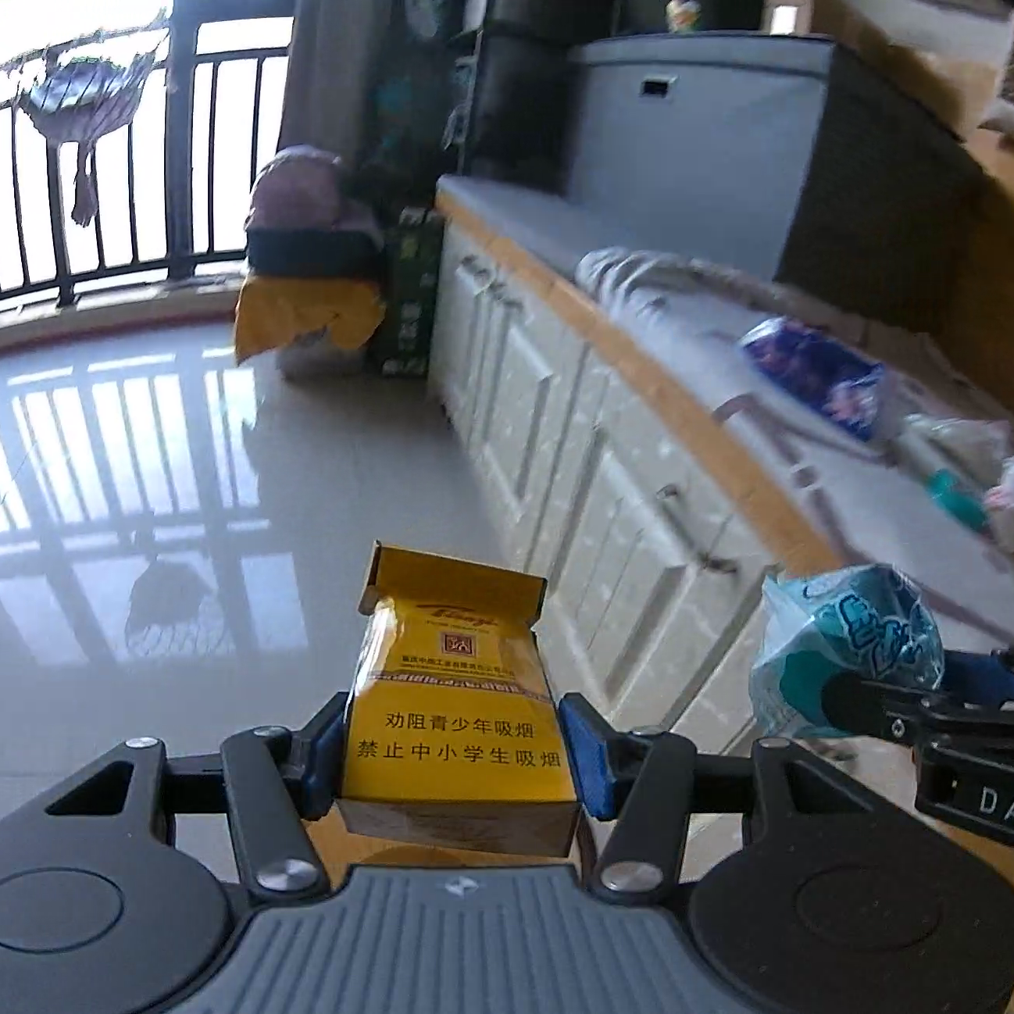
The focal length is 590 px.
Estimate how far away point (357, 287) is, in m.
1.223
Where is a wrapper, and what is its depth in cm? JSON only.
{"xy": [844, 649], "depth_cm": 16.1}
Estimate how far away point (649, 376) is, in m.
0.437
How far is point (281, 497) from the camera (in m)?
1.069
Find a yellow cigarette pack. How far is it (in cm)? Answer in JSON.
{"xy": [458, 696], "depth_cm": 13.4}
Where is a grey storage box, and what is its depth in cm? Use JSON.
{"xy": [696, 133], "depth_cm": 59.4}
